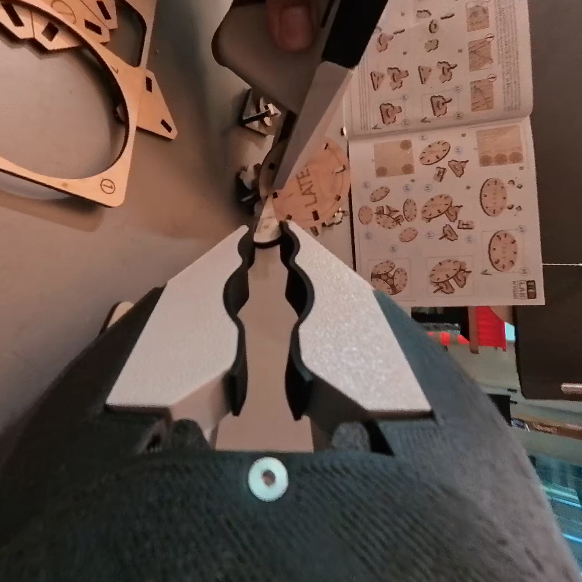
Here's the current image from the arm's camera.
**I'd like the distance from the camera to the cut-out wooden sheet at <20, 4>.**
The camera is 86 millimetres from the cut-out wooden sheet at <20, 4>.

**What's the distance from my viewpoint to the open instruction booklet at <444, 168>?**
It's roughly 326 millimetres from the lens.

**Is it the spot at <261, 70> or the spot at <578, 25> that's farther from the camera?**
The spot at <578, 25> is deeper.

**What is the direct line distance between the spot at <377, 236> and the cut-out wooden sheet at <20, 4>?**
It's about 315 millimetres.

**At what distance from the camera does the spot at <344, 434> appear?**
About 63 millimetres.

